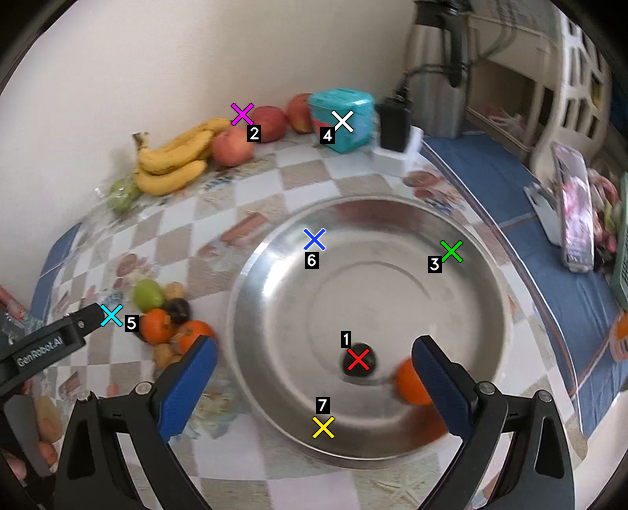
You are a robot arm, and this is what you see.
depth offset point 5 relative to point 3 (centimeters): 4.5
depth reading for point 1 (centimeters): 16.2
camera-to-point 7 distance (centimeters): 14.7
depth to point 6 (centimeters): 23.9
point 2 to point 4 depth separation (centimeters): 12.1
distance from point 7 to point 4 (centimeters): 35.1
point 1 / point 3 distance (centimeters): 13.3
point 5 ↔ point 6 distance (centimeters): 29.8
